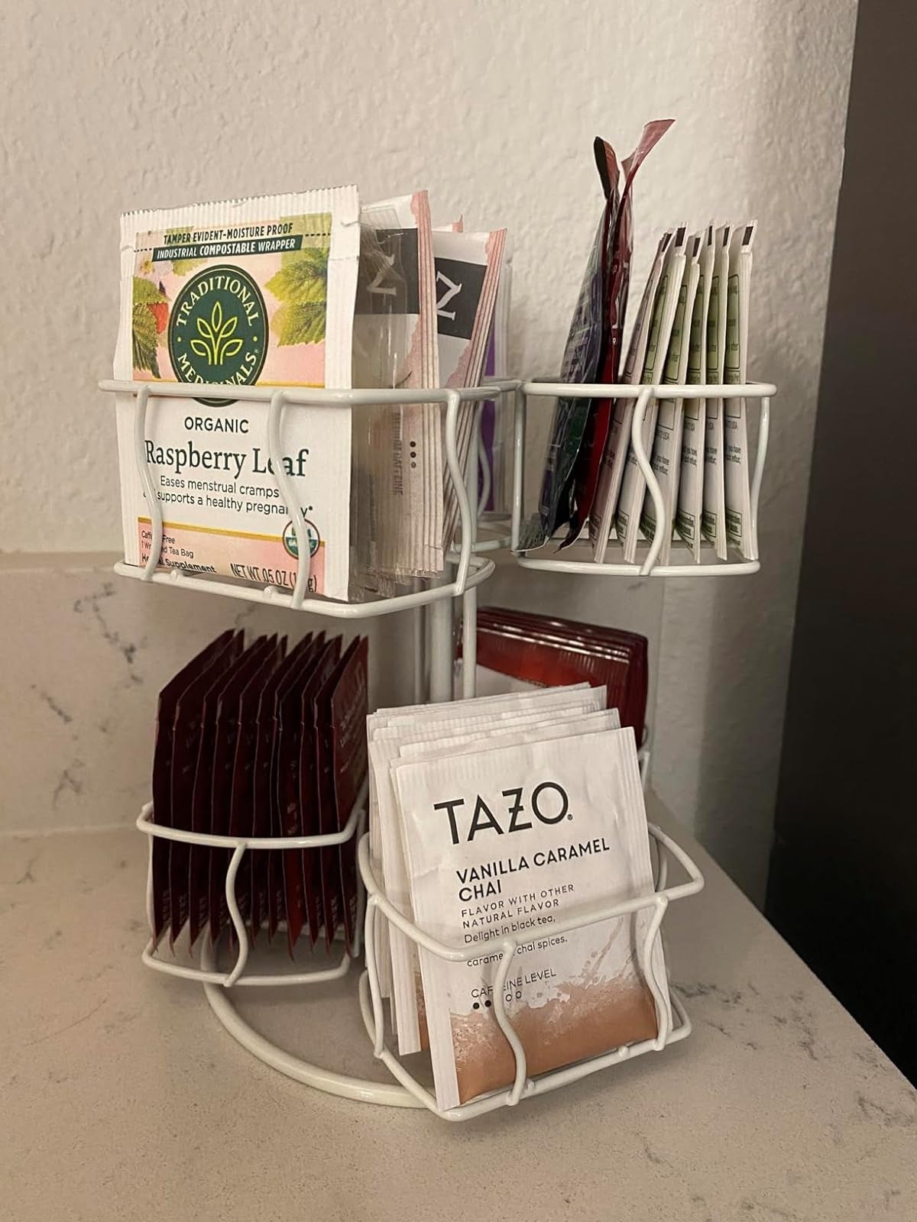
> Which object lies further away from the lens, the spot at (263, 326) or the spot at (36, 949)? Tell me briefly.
The spot at (36, 949) is the more distant one.
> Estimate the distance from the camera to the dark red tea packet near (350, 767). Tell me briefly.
Close to 316 millimetres.
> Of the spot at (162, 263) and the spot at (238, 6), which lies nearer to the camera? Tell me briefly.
That's the spot at (162, 263).
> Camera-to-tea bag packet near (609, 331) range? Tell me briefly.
The depth is 277 millimetres.
